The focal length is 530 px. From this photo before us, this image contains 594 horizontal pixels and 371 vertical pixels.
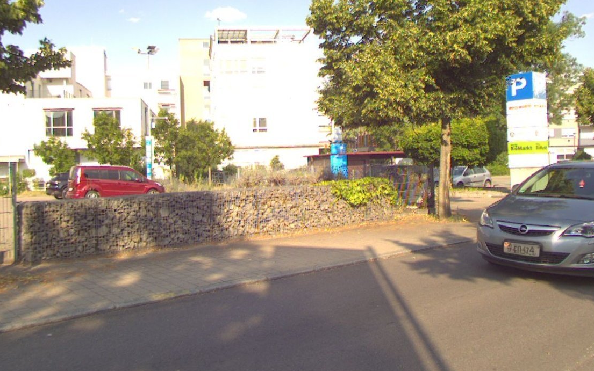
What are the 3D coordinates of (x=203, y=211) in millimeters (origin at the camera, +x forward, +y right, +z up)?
(8848, -1568, -416)

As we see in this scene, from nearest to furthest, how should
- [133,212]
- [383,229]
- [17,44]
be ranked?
[17,44] → [133,212] → [383,229]

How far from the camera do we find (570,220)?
6738 mm

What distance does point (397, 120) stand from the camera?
12540mm

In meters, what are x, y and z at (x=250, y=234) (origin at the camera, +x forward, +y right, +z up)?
(9.50, -0.84, -0.84)

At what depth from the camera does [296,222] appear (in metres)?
10.3

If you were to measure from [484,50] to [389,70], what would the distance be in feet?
6.16

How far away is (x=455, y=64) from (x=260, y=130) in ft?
177

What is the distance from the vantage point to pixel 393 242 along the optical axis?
909cm

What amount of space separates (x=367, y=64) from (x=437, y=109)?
1.93m

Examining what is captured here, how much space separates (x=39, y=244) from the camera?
7.03 metres

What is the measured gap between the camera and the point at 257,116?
214ft

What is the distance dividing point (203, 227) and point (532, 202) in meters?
4.91

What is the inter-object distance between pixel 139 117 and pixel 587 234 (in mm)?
52737

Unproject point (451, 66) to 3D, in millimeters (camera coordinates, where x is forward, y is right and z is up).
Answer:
(12394, 3535, 2640)

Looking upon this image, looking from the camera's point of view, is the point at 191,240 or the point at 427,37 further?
the point at 427,37

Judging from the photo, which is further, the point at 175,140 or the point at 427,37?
the point at 175,140

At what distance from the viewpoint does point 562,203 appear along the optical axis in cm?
691

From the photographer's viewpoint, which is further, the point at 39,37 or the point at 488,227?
the point at 488,227

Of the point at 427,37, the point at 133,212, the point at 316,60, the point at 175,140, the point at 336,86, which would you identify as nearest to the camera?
the point at 133,212

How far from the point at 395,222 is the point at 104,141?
34444 mm

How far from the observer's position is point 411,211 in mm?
13503

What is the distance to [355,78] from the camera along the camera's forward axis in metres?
10.7
